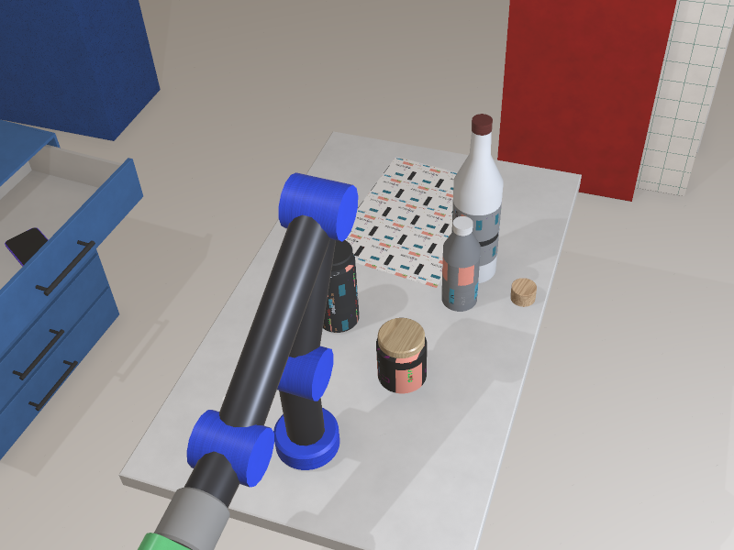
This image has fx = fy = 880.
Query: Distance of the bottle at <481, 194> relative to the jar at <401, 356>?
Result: About 0.9 ft.
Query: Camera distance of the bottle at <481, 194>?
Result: Estimated at 4.4 ft.
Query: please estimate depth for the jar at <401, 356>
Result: It's about 4.1 ft away.
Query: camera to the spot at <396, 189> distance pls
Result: That's 5.4 ft.
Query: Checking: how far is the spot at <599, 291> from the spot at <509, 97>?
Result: It comes to 2.0 ft.
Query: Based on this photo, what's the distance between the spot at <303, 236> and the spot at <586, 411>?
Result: Just about 4.3 ft.
